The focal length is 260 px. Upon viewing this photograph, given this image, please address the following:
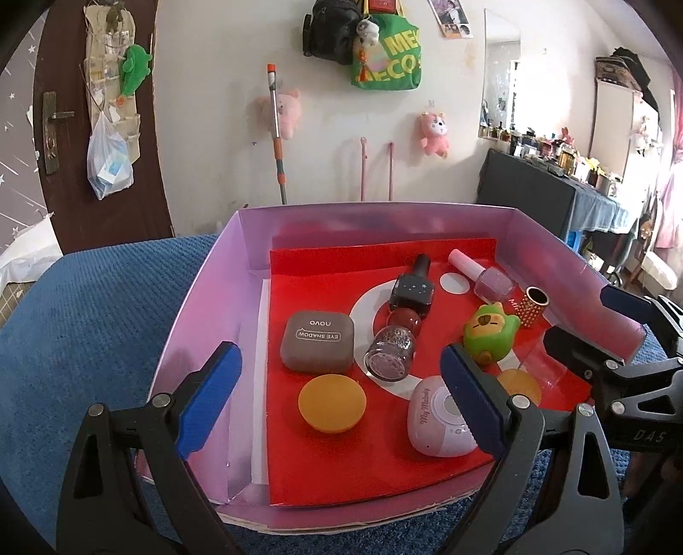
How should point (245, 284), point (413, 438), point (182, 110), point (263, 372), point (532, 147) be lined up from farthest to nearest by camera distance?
point (532, 147) > point (182, 110) > point (245, 284) > point (263, 372) > point (413, 438)

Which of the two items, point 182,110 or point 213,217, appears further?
point 213,217

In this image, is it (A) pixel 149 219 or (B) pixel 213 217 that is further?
(B) pixel 213 217

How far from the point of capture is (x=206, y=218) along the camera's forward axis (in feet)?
4.25

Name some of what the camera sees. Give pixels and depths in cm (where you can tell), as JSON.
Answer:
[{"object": "pink-walled tray", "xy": [205, 294], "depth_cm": 14.7}, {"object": "brown eye-shadow case", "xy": [318, 339], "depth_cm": 17.0}, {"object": "blue textured cloth", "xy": [98, 308]}, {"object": "orange disc", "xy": [332, 404], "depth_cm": 13.2}]

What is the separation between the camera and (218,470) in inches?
3.91

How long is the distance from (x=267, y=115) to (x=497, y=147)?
1.30 m

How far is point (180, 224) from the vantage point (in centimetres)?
128.3

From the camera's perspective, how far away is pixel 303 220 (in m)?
0.24

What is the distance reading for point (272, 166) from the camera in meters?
1.20

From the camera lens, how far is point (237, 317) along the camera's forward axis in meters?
0.20

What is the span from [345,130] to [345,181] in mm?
266

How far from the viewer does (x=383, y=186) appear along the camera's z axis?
4.382 ft

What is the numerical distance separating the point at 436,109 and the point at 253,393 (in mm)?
1456

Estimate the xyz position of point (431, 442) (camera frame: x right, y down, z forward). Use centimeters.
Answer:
(4.7, 8.6, 10.7)

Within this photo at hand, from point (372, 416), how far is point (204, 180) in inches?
54.14

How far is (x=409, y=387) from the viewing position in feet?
0.52

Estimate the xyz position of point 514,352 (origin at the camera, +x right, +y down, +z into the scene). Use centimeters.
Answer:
(14.4, 6.6, 17.5)
